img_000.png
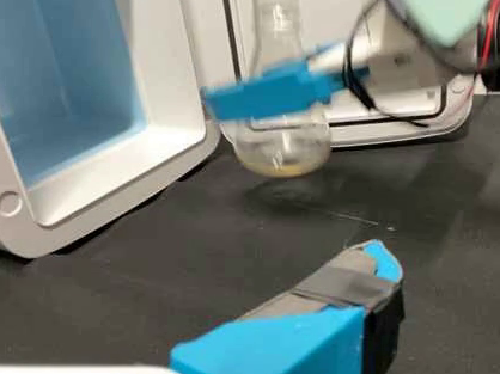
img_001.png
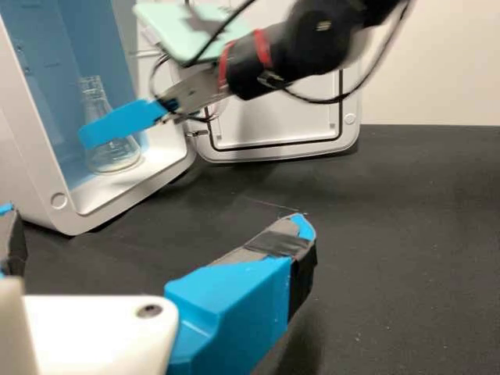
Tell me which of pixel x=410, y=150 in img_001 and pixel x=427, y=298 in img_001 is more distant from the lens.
pixel x=410, y=150 in img_001

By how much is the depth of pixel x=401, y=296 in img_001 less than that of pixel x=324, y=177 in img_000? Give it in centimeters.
22

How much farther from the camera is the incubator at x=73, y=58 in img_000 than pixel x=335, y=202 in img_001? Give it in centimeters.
20

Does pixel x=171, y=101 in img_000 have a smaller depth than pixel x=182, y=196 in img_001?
no

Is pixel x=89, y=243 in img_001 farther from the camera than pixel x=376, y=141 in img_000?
no

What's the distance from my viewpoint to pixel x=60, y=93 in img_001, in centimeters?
59

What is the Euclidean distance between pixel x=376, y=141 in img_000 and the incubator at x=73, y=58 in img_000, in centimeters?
35

